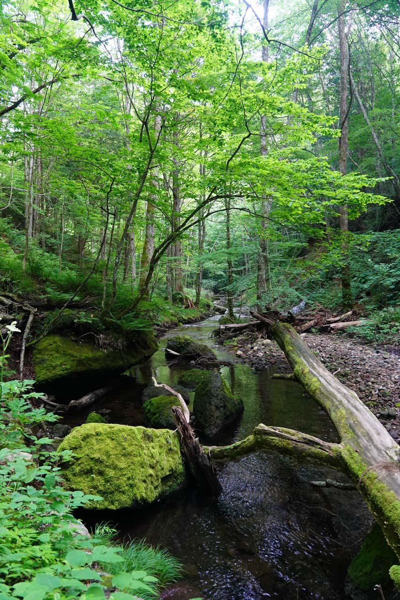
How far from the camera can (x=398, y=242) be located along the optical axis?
11.6 metres

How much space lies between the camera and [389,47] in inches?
656

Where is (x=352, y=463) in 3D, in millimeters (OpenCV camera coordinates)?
(1620, 1742, 3070)

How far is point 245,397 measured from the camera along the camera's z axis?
24.0 ft

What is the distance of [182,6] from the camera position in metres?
5.95

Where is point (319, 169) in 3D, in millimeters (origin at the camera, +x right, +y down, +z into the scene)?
(2672, -2919, 6457)

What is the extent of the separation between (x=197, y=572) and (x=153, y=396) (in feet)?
13.6

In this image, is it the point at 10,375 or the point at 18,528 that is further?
the point at 10,375

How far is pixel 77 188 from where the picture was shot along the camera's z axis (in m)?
7.37

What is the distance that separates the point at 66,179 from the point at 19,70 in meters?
2.20

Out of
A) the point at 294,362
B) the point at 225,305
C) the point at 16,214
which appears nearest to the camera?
the point at 294,362

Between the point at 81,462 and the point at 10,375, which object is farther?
the point at 10,375

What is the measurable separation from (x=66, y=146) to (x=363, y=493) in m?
7.46

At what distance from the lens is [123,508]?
11.3 ft

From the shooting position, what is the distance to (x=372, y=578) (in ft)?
8.39

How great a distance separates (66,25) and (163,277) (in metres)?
7.47

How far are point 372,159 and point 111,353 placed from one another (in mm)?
15518

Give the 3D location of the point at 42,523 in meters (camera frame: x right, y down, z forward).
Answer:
(-0.98, 1.40, 1.81)

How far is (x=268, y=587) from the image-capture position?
277 centimetres

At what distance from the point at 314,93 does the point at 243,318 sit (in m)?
18.3

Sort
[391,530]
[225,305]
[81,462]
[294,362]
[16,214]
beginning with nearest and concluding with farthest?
1. [391,530]
2. [81,462]
3. [294,362]
4. [16,214]
5. [225,305]

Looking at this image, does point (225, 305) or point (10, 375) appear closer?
point (10, 375)

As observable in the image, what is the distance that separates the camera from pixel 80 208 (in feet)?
28.6
